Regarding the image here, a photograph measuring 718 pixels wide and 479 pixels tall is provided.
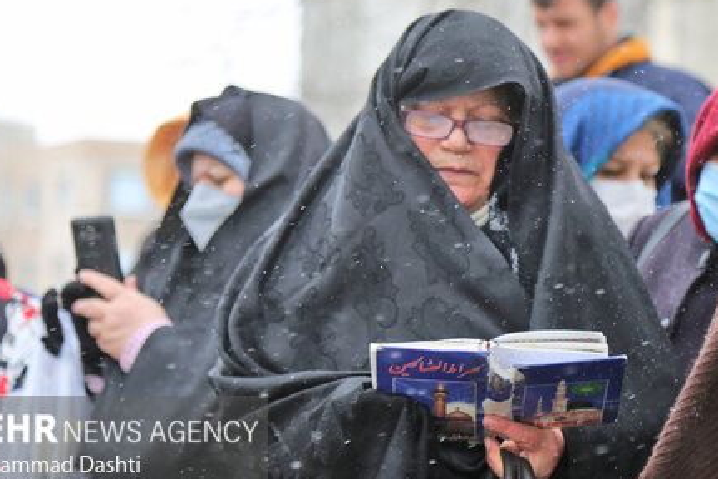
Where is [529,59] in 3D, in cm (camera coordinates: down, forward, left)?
(-48, 359, -45)

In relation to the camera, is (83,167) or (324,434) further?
(83,167)

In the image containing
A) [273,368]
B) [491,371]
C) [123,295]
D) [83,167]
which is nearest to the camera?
[491,371]

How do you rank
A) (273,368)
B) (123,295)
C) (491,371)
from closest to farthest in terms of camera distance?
(491,371) → (273,368) → (123,295)

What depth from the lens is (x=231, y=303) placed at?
362 centimetres

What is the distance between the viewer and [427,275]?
331cm

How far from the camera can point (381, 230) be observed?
3368 millimetres

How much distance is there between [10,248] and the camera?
113 ft

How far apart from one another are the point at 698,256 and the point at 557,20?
95.5 inches

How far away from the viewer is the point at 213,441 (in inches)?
147

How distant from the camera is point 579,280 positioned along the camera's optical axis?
10.6ft

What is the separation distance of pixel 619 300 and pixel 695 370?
2.73ft

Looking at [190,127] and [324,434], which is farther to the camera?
[190,127]

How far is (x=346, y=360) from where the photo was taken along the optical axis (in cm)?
329

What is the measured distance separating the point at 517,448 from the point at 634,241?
4.30 ft

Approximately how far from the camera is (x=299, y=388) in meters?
3.28

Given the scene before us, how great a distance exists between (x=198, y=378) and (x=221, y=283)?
0.43 meters

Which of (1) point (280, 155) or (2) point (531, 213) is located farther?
(1) point (280, 155)

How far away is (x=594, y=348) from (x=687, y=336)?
2.94 ft

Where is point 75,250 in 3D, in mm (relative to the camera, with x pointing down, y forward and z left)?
(33, 4206, 868)

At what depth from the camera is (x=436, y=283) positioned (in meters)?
3.30

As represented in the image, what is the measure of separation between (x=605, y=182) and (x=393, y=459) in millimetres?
1826

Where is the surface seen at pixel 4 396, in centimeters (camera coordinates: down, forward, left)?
(47, 410, 106)
